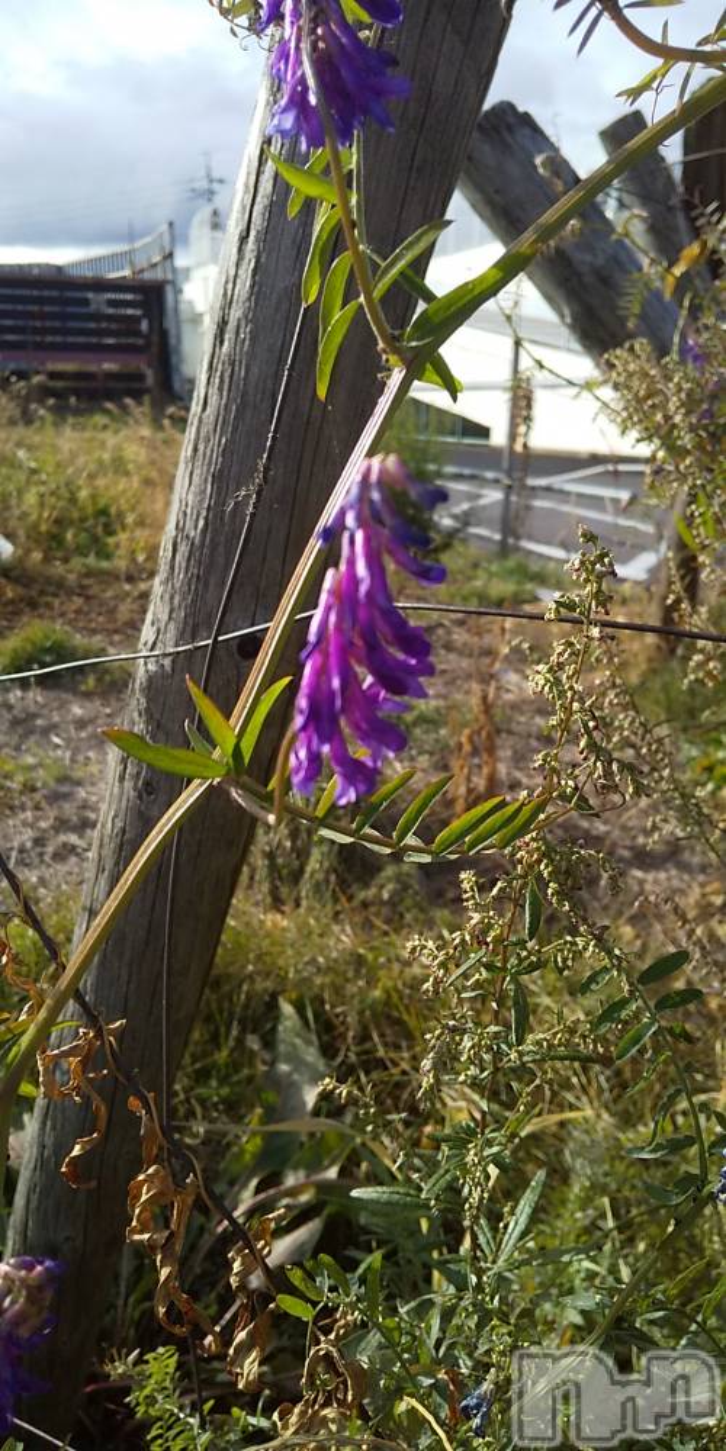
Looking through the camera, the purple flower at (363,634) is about 32.9 centimetres away.
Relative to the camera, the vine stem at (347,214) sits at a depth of 34.7 centimetres.
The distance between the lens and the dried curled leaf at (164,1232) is 46.5 centimetres.
